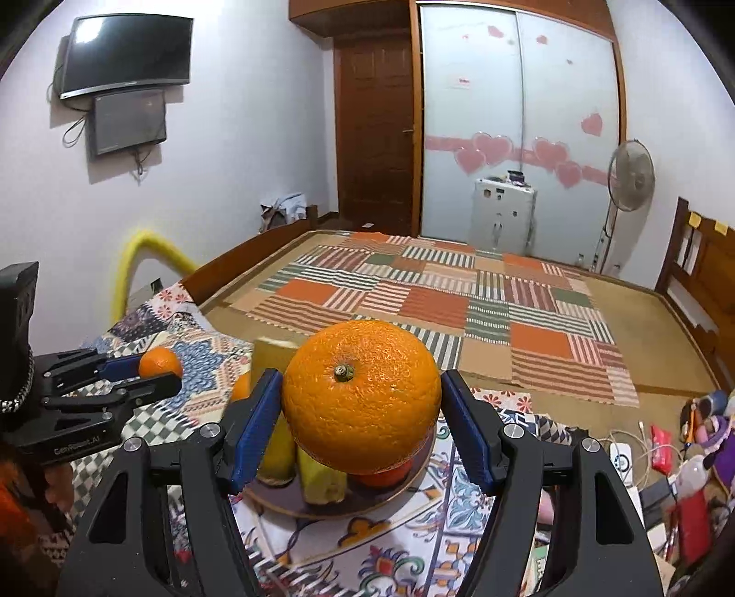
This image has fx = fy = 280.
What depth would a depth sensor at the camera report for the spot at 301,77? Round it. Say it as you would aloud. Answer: One hundred eighty-four centimetres.
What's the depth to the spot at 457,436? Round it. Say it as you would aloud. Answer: Nine centimetres.
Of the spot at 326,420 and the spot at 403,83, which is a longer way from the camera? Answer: The spot at 403,83.
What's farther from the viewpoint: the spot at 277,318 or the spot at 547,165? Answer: The spot at 547,165.
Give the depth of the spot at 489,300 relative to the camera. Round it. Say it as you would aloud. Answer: Eighty centimetres.
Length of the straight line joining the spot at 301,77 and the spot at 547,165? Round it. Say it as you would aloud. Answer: Two hundred nine centimetres.
